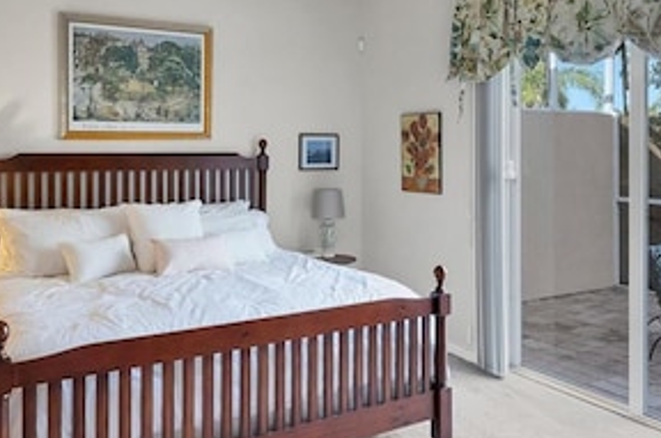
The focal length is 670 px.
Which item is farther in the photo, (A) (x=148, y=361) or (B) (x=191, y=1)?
(B) (x=191, y=1)

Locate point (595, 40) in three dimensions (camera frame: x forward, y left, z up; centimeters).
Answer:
(351, -140, 96)

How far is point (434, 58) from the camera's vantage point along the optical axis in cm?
480

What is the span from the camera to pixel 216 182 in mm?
4880

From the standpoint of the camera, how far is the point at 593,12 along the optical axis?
3.49m

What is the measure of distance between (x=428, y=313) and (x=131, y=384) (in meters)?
1.43

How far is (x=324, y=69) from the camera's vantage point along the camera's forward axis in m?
5.41

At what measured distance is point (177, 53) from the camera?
470 centimetres

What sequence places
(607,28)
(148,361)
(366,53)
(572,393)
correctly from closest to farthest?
(148,361) < (607,28) < (572,393) < (366,53)

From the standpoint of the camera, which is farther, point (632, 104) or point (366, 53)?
point (366, 53)

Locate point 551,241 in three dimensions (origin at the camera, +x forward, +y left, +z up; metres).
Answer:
(4.41, -1.42, -0.13)

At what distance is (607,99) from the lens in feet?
12.6

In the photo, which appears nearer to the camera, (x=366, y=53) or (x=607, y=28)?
(x=607, y=28)

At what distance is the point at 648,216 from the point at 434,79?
1.80 metres

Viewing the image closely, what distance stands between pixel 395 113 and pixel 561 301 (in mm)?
1843

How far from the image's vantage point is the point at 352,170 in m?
5.64

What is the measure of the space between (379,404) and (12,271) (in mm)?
2117

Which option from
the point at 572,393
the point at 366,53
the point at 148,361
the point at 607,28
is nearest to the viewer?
the point at 148,361

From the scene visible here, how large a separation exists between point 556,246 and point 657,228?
32.5 inches

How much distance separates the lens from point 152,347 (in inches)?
103

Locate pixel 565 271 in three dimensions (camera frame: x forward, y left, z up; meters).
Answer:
(4.36, -1.48, -0.31)

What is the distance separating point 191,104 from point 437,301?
242cm

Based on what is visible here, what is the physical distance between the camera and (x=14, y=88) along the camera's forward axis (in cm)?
418
